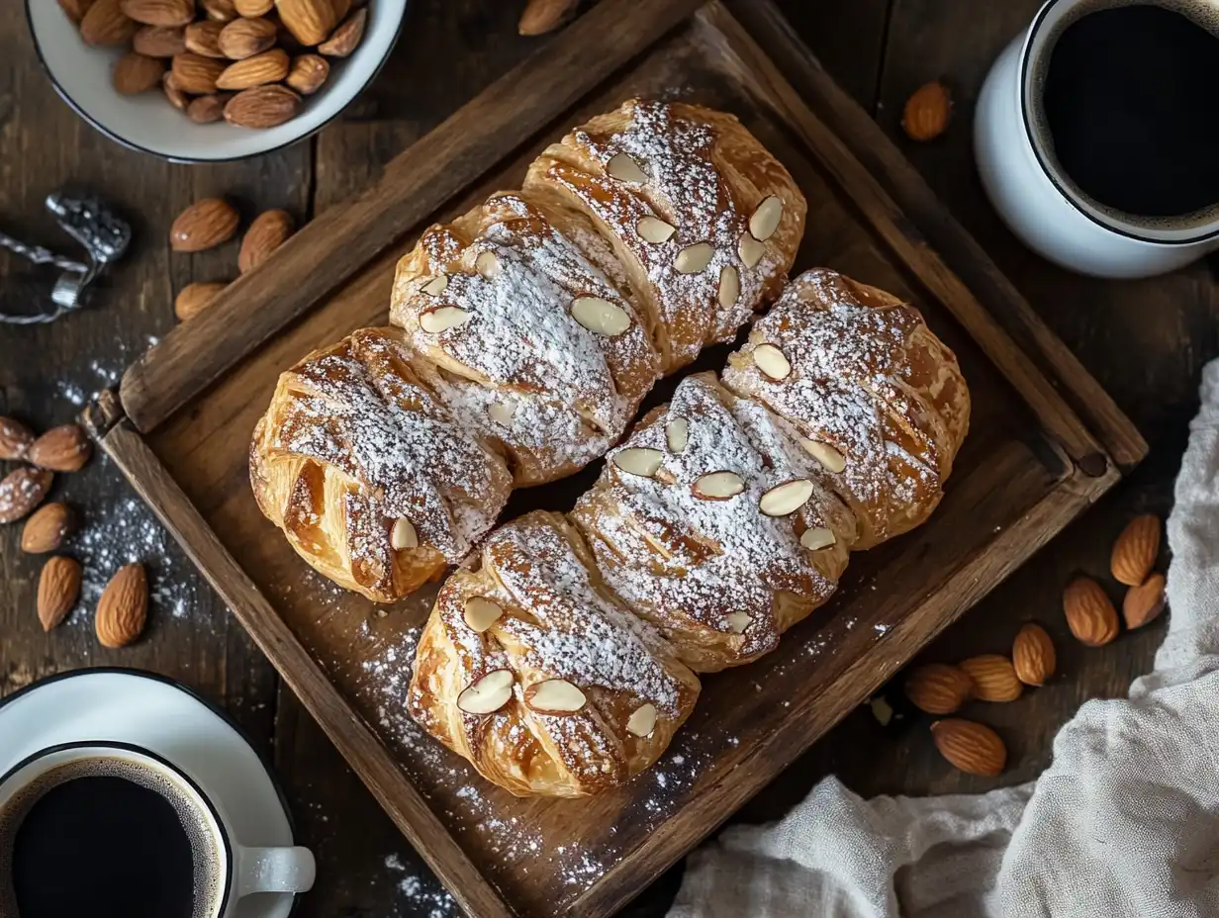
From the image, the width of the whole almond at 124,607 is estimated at 1.4 centimetres.
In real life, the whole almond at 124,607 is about 2.5 centimetres long.
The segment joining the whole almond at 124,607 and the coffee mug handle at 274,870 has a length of 9.1 centimetres.
